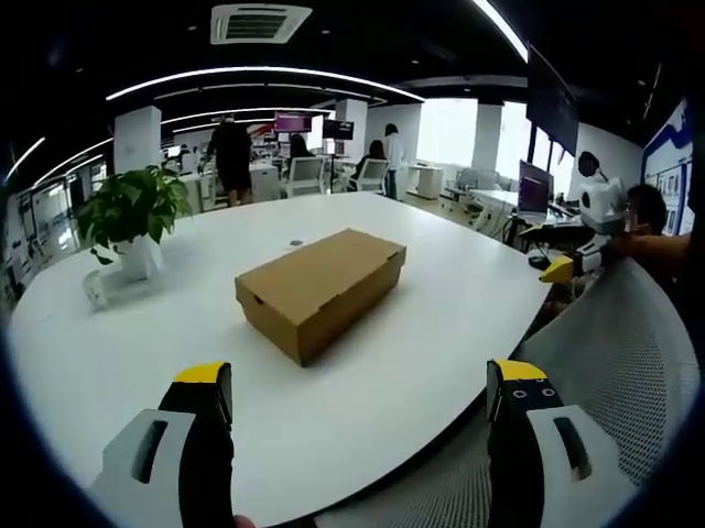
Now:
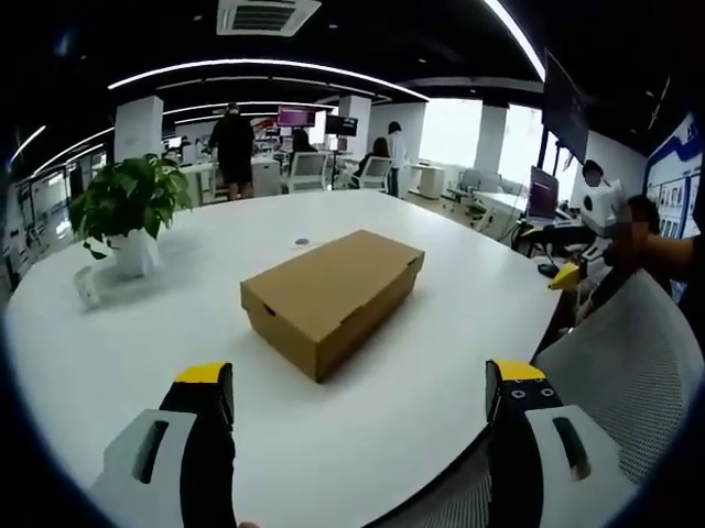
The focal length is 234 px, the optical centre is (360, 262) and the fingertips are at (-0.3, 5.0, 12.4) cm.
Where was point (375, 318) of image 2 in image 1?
[357, 307]
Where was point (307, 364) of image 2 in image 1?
[292, 349]
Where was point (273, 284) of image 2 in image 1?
[264, 277]
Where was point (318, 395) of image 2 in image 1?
[303, 378]
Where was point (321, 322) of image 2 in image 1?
[302, 309]
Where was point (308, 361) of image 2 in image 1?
[292, 345]
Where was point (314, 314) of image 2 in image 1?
[297, 301]
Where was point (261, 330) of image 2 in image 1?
[254, 321]
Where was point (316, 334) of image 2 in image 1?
[297, 319]
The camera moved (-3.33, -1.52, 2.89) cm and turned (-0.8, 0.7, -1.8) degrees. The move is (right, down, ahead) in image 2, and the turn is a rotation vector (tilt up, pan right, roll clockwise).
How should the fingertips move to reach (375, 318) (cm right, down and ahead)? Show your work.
In image 1: (357, 307)
Lens distortion: small
With the camera's turn undone = (357, 307) rotated by (0.8, -0.7, 1.8) degrees = (353, 303)
Parallax in x = 353 - 375 = -22 px
Pixels from centre = 353 - 360 = -7 px
Depth = (focal length · move right - pixels from centre · move ahead) / parallax = (234 · (-3.33) - (-7) · 2.89) / (-22) = (-779.22 - (-20.23)) / (-22) = -758.99 / (-22) = 34.5 cm
Right of the camera = (x - centre x) · depth / focal length = (375 - 360) · 34.5 / 234 = 2.2 cm
Down from the camera = (y - centre y) · depth / focal length = (318 - 262) · 34.5 / 234 = 8.3 cm
From the fingertips = (right, down, depth) - fingertips = (2.2, 8.3, 34.5) - (-0.3, 5.0, 12.4) = (2.5, 3.3, 22.1) cm
Is that point where the fingertips would close? no
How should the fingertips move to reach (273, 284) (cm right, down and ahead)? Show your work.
In image 1: (264, 277)
Lens distortion: too large to triangulate
Depth by eye ≈ 30.6 cm
Right of the camera ≈ -12.0 cm
Down from the camera ≈ 3.0 cm
From the fingertips = (right, down, depth) - fingertips = (-12.0, 3.0, 30.6) - (-0.3, 5.0, 12.4) = (-11.7, -2.0, 18.2) cm
Is that point where the fingertips would close? no
